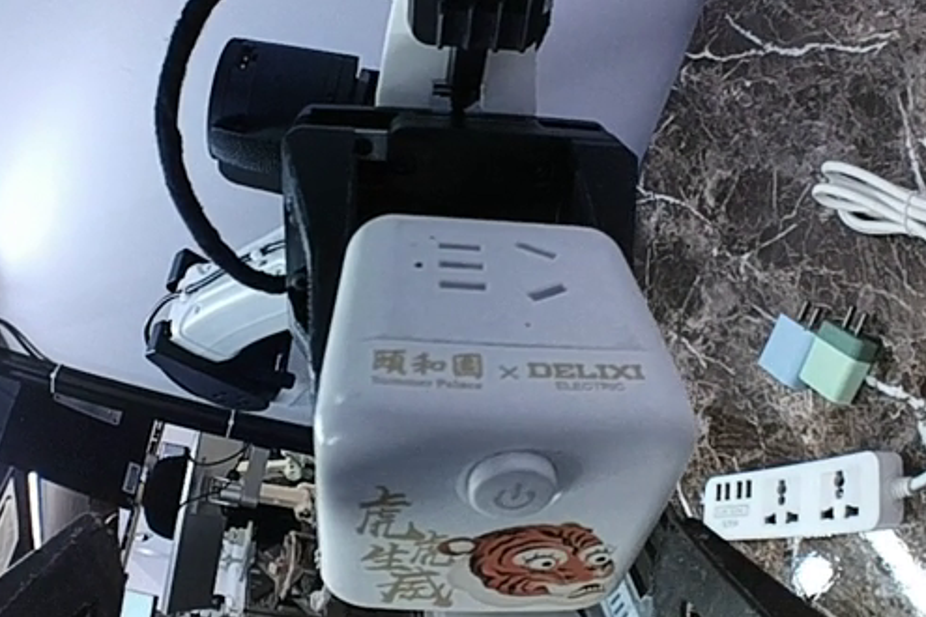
The lateral offset of the white power strip near <840, 496> from the gripper fingertips is 274 mm to the right.
Moving straight along its axis, the tool tip reaches the level of the white power strip near <840, 496> after 143 mm.
